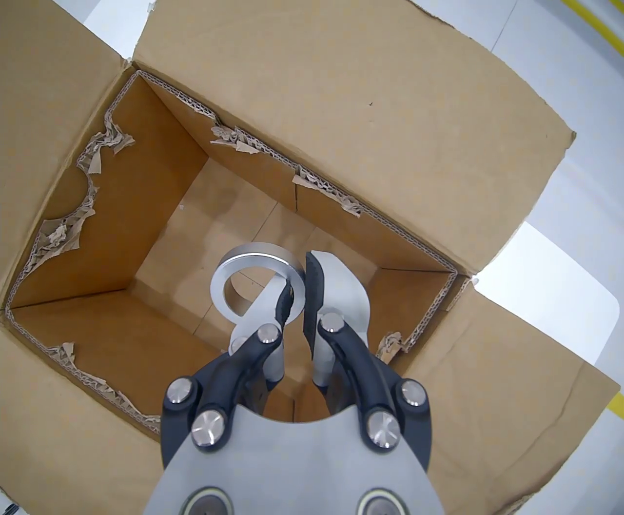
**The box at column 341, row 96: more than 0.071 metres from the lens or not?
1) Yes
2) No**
1

